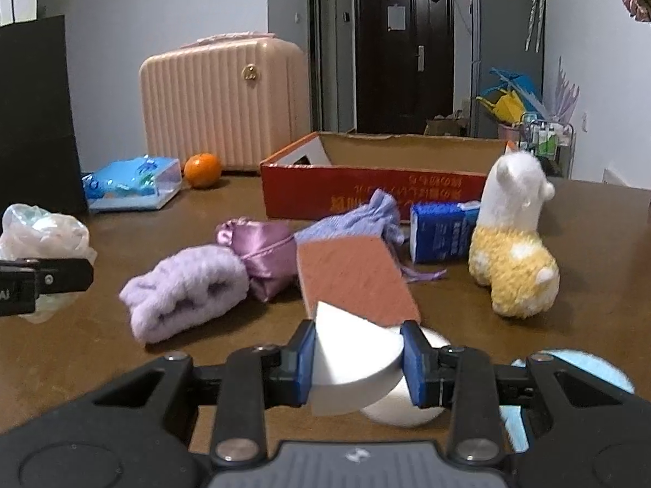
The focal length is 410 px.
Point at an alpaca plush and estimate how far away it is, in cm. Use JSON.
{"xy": [512, 250], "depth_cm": 30.1}
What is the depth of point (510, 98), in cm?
251.7
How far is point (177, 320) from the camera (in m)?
0.281
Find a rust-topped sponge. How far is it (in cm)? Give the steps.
Location: (359, 277)
Edge pixels: (302, 291), (403, 276)
Apparent size = sqrt((403 - 302)^2 + (291 - 276)^2) = 102 px
Real size: about 7.2 cm
Distance = focal length * real size / apparent size = 410 * 7.2 / 102 = 28.9 cm
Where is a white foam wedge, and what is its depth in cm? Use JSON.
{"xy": [353, 359], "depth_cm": 12.4}
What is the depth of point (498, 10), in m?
2.590
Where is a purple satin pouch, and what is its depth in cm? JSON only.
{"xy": [260, 255], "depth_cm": 32.5}
